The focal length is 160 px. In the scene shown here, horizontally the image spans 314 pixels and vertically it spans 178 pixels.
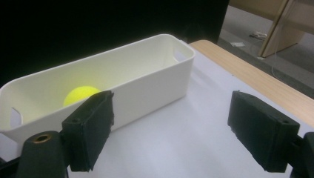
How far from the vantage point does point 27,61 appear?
0.977 meters

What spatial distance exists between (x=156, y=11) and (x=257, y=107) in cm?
122.7

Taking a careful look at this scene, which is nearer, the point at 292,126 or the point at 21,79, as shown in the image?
the point at 292,126

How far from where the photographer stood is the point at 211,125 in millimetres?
274

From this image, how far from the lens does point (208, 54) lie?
18.64 inches

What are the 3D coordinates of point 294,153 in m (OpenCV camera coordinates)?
(0.055, 0.026, 0.064)

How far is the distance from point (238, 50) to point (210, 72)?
1.603 meters

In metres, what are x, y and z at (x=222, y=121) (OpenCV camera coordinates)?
(0.117, 0.055, 0.280)

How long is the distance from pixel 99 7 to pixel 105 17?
0.067m

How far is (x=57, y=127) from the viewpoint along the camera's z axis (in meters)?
0.201

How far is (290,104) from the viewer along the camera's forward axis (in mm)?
328

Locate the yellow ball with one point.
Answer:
(80, 96)

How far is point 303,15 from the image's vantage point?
4.037 feet

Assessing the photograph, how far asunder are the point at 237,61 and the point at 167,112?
277mm

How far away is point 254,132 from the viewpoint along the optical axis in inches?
3.04

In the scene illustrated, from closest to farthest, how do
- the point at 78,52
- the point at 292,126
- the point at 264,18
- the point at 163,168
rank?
the point at 292,126 < the point at 163,168 < the point at 78,52 < the point at 264,18

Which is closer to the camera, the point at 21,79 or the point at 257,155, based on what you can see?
the point at 257,155

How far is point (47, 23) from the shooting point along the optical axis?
895 millimetres
